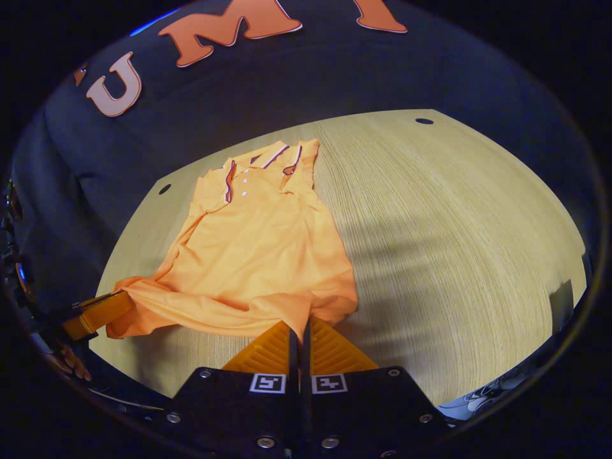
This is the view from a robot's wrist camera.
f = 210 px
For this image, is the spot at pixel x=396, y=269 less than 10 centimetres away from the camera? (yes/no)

no

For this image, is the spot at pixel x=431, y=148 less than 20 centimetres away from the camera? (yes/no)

no

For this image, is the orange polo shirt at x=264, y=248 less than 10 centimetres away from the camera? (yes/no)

no

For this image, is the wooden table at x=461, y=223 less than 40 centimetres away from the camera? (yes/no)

yes

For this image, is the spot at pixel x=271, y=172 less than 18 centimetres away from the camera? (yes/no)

no

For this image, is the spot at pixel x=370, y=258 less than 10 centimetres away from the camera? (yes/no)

no

